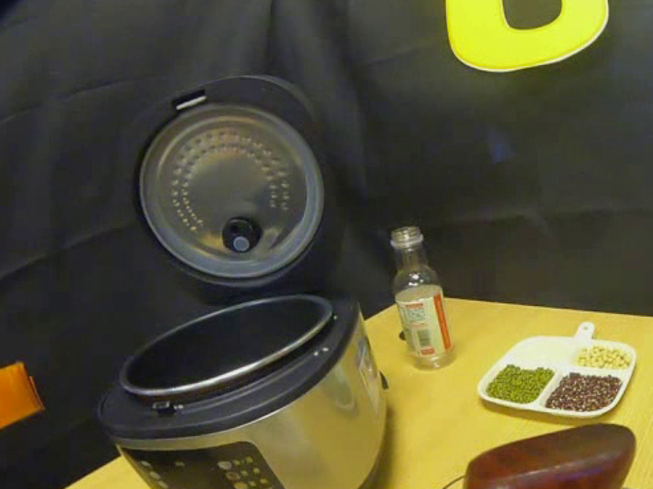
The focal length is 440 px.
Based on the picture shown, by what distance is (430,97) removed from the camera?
2.402ft

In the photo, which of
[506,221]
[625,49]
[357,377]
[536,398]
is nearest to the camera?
[357,377]

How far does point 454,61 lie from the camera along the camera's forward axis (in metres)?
0.680

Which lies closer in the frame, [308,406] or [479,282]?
[308,406]

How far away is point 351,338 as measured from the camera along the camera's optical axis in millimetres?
323

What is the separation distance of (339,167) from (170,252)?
1.616 ft

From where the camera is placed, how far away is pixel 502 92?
62.4 centimetres

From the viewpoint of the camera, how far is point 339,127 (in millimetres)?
869

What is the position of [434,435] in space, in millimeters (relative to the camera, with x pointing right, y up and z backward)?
(99, -223, -389)

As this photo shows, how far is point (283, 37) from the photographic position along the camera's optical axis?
950 mm

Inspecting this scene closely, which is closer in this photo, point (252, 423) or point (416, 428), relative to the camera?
point (252, 423)

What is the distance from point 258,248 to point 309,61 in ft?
2.154

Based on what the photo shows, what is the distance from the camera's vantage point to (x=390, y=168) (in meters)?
0.837

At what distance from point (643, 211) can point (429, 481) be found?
0.508 m

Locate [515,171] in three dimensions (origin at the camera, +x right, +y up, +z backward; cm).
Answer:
(29.5, 14.2, -63.6)

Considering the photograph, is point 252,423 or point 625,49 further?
point 625,49

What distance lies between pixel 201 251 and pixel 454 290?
51.6 centimetres

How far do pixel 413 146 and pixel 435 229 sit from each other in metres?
0.187

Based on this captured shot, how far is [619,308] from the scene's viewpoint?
21.13 inches

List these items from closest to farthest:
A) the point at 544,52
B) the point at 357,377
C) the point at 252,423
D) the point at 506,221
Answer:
the point at 252,423, the point at 357,377, the point at 544,52, the point at 506,221

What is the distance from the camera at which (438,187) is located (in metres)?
0.760

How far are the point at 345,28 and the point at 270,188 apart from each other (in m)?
0.665

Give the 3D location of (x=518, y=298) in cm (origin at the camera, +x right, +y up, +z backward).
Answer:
(33.3, -10.6, -68.0)
